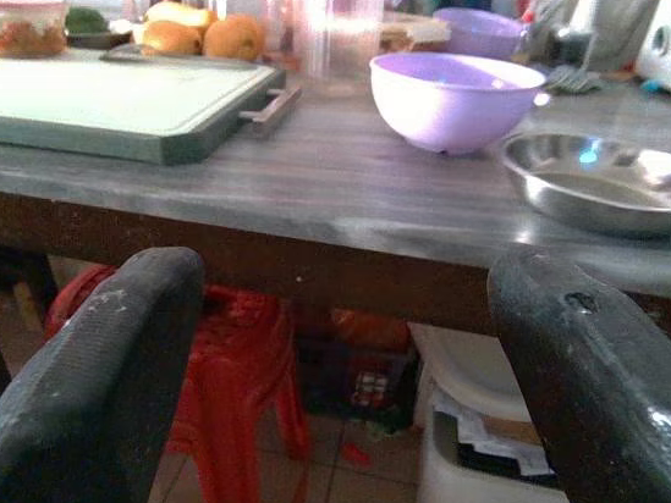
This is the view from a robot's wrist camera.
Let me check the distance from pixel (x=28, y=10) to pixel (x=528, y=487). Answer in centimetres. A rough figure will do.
90 cm
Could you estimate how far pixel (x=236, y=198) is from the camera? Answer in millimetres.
316 mm
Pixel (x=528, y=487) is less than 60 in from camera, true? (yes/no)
Yes
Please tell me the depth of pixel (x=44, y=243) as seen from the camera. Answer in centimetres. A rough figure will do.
35 cm
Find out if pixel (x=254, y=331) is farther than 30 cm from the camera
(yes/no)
Yes
